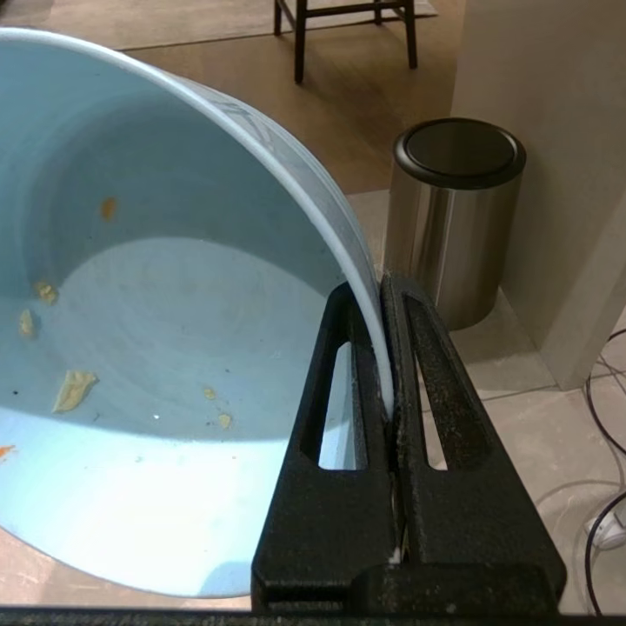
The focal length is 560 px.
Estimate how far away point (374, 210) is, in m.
1.286
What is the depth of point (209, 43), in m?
1.991
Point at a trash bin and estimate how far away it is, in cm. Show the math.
Pixel: (458, 155)
Edge pixels: (390, 209), (509, 234)
Apparent size = sqrt((509 - 390)**2 + (234 - 209)**2) = 122 px
Physical size ~ 19.2 cm
Distance from the camera = focal length * physical size / apparent size = 560 * 19.2 / 122 = 88.1 cm
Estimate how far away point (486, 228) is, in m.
0.849
